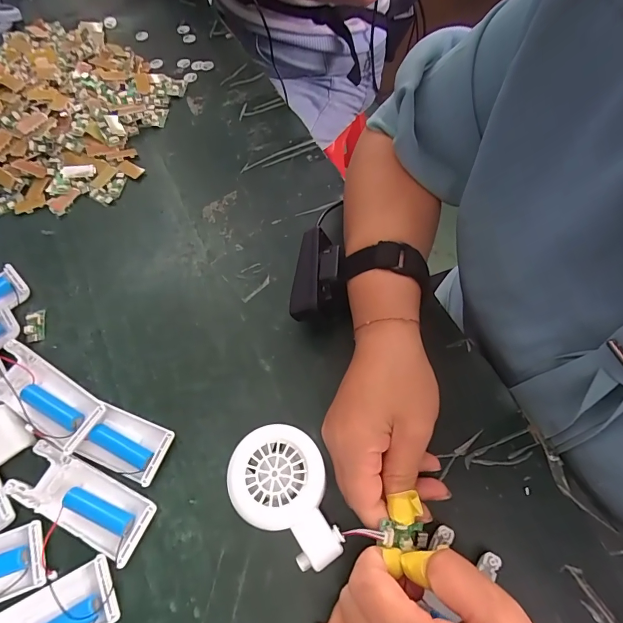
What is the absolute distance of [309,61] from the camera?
2.206 ft

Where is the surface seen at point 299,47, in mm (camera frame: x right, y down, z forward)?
(-20, -447, 654)

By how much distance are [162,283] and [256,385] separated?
5.22 inches

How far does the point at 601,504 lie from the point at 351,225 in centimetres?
26.4

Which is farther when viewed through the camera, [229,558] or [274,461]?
[229,558]

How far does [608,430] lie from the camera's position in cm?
23.9

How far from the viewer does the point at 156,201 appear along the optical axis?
1.302 ft

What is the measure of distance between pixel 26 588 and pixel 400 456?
0.254 metres

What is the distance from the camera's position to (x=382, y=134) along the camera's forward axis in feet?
1.051

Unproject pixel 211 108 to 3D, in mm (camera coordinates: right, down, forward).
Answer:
(-117, -238, 453)

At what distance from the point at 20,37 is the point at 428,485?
2.286 ft

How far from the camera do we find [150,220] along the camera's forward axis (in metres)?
0.389

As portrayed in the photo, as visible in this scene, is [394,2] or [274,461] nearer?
[274,461]

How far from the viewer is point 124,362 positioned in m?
0.323

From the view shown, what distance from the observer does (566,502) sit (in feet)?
0.844

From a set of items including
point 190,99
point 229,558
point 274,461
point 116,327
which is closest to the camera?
point 274,461

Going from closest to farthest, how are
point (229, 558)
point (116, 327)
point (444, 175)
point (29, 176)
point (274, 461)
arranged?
point (274, 461)
point (229, 558)
point (444, 175)
point (116, 327)
point (29, 176)

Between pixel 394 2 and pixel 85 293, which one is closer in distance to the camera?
pixel 85 293

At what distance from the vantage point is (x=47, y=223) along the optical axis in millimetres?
389

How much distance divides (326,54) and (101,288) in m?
0.569

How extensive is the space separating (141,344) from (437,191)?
0.277 metres

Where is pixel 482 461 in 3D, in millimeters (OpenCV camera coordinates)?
(121, 106, 273)

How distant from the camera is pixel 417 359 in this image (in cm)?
24.3
